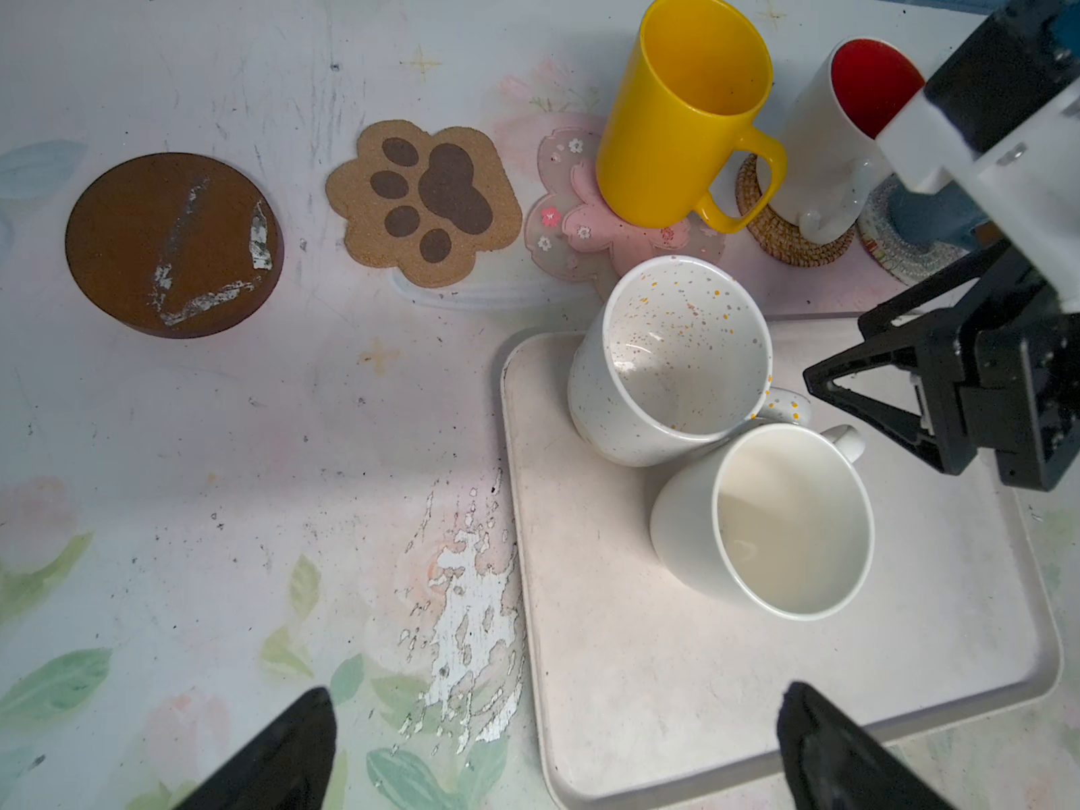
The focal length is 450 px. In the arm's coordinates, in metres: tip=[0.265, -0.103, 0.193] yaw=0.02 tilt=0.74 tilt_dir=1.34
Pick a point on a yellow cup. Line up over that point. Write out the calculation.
Yellow cup: at (700, 74)
Where the gripper would land: (492, 598)
Offset right in the picture: about 0.117 m
Offset up in the picture: about 0.301 m
Picture right, in the arm's axes = (cos(yaw), sin(yaw)) = (cos(0.02), sin(0.02)) = (1.000, 0.020)
Picture up, in the arm's axes = (-sin(yaw), cos(yaw)) = (-0.020, 1.000)
Move = offset right * picture right + offset up * picture up = 0.117 * (1.000, 0.020) + 0.301 * (-0.020, 1.000) = (0.111, 0.303) m
Target = tip + move = (0.265, -0.103) + (0.111, 0.303) = (0.376, 0.200) m
Distance to move = sqrt(0.111^2 + 0.303^2) = 0.323 m
Already lined up (within 0.02 m)? 0.323 >= 0.02, so no
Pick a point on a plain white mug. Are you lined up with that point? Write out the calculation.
Plain white mug: at (781, 484)
Where the gripper would land: (492, 598)
Offset right in the picture: about 0.149 m
Offset up in the picture: about 0.057 m
Picture right, in the arm's axes = (cos(yaw), sin(yaw)) = (cos(0.02), sin(0.02)) = (1.000, 0.020)
Picture up, in the arm's axes = (-sin(yaw), cos(yaw)) = (-0.020, 1.000)
Move = offset right * picture right + offset up * picture up = 0.149 * (1.000, 0.020) + 0.057 * (-0.020, 1.000) = (0.148, 0.060) m
Target = tip + move = (0.265, -0.103) + (0.148, 0.060) = (0.413, -0.043) m
Distance to move = sqrt(0.148^2 + 0.060^2) = 0.160 m
Lined up (within 0.02 m)? 0.160 >= 0.02, so no
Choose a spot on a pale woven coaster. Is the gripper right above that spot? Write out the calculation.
Pale woven coaster: at (776, 234)
Where the gripper would land: (492, 598)
Offset right in the picture: about 0.216 m
Offset up in the picture: about 0.253 m
Picture right, in the arm's axes = (cos(yaw), sin(yaw)) = (cos(0.02), sin(0.02)) = (1.000, 0.020)
Picture up, in the arm's axes = (-sin(yaw), cos(yaw)) = (-0.020, 1.000)
Move = offset right * picture right + offset up * picture up = 0.216 * (1.000, 0.020) + 0.253 * (-0.020, 1.000) = (0.211, 0.257) m
Target = tip + move = (0.265, -0.103) + (0.211, 0.257) = (0.476, 0.154) m
Distance to move = sqrt(0.211^2 + 0.257^2) = 0.333 m
Lined up (within 0.02 m)? 0.333 >= 0.02, so no
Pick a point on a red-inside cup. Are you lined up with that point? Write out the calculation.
Red-inside cup: at (875, 77)
Where the gripper would land: (492, 598)
Offset right in the picture: about 0.236 m
Offset up in the picture: about 0.310 m
Picture right, in the arm's axes = (cos(yaw), sin(yaw)) = (cos(0.02), sin(0.02)) = (1.000, 0.020)
Picture up, in the arm's axes = (-sin(yaw), cos(yaw)) = (-0.020, 1.000)
Move = offset right * picture right + offset up * picture up = 0.236 * (1.000, 0.020) + 0.310 * (-0.020, 1.000) = (0.230, 0.315) m
Target = tip + move = (0.265, -0.103) + (0.230, 0.315) = (0.495, 0.212) m
Distance to move = sqrt(0.230^2 + 0.315^2) = 0.390 m
Lined up (within 0.02 m)? 0.390 >= 0.02, so no
